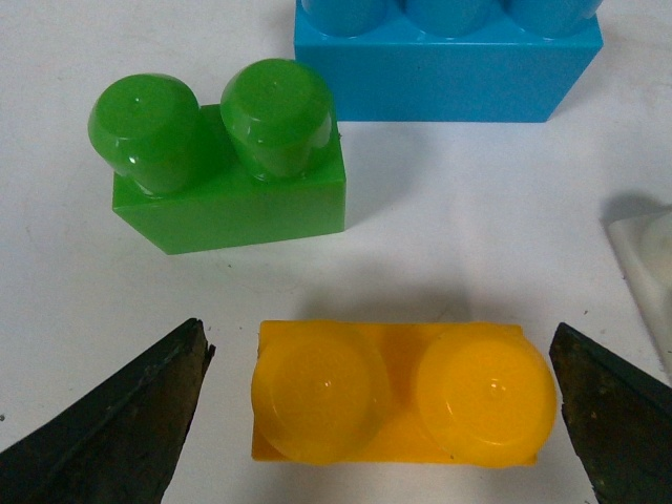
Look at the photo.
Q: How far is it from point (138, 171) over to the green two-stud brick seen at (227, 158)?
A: 0.022 m
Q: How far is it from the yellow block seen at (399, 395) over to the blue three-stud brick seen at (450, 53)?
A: 0.105 m
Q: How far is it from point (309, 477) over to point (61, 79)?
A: 0.182 m
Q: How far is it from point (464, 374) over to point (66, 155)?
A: 0.164 m
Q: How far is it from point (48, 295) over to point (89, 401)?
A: 0.092 m
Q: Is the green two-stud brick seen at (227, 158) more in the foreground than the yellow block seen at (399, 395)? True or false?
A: false
